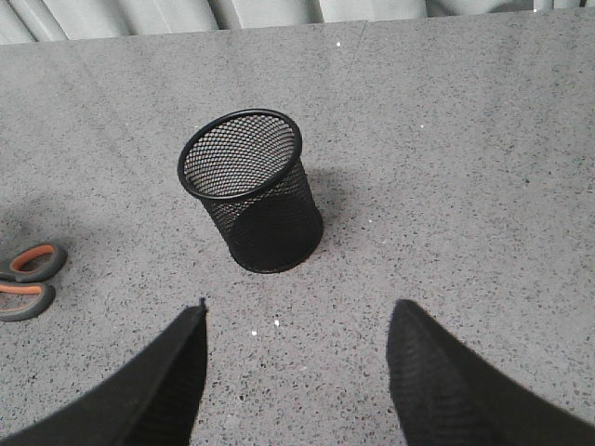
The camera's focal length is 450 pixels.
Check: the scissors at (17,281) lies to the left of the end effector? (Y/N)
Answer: Y.
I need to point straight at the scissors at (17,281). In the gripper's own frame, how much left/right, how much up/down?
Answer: Left by 247 mm, down by 128 mm.
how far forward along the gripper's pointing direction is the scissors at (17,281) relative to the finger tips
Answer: 264 mm.
